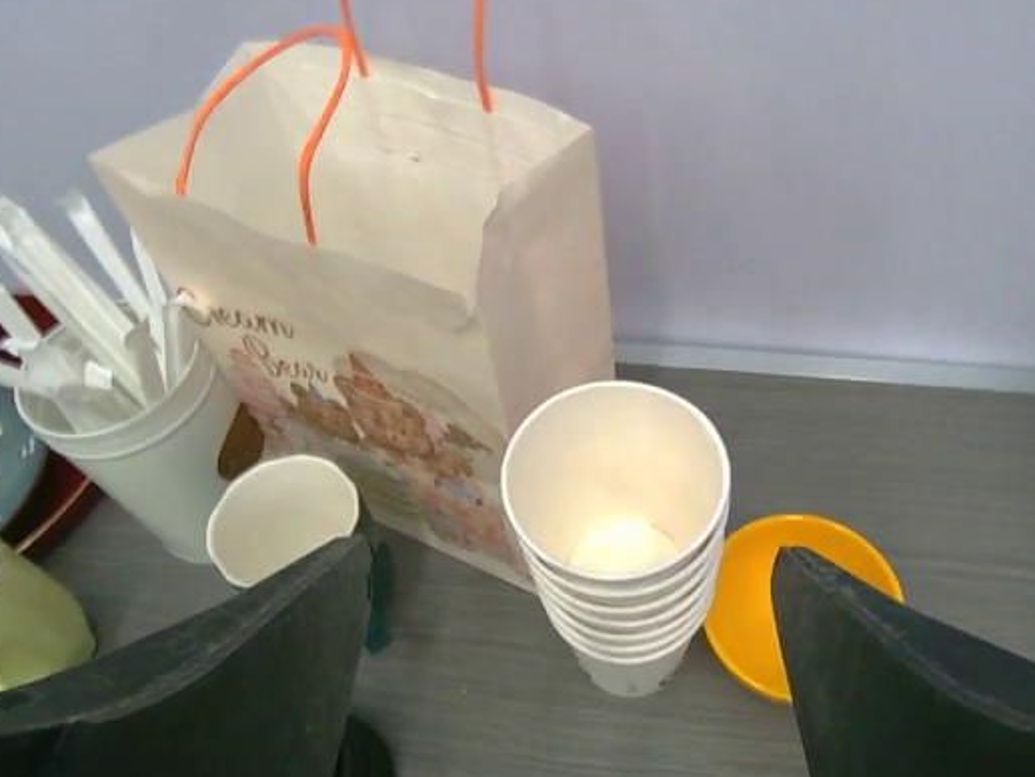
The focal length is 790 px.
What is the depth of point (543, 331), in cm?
37.3
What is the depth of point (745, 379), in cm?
59.4
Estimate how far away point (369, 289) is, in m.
0.31
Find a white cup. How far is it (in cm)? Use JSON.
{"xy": [291, 505], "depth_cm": 46.8}
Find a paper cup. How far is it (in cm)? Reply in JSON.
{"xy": [153, 461], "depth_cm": 44.5}
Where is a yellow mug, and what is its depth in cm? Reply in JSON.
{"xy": [11, 625], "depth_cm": 43.0}
